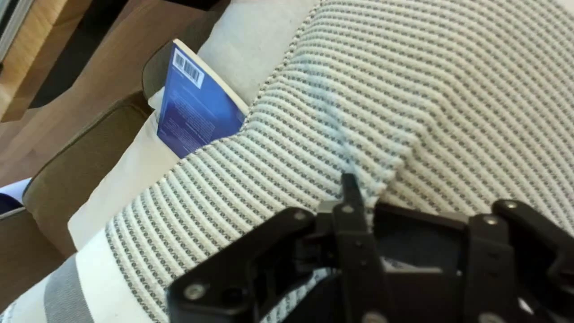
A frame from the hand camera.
**Which sits closer to the camera, the point at (x=139, y=167) or the point at (x=5, y=102), in this frame? Format: JSON**
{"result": "point at (x=5, y=102)"}

**The point at (x=486, y=256) is it farther from camera than the point at (x=6, y=228)? Format: JSON**
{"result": false}

**Report the depth value at the point at (x=56, y=221). Report lengths in m. Format: JSON**
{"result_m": 0.915}

**Assess if the point at (x=63, y=210) is at a larger distance from the camera than the point at (x=410, y=222). Format: JSON**
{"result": true}

**How far does the point at (x=5, y=102) sit from the point at (x=139, y=167)? Report lengths in m. Format: JSON**
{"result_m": 0.215}

**How far is the point at (x=56, y=221) located from the point at (x=486, y=256)? Report lengths in m. Format: JSON**
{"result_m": 1.090}

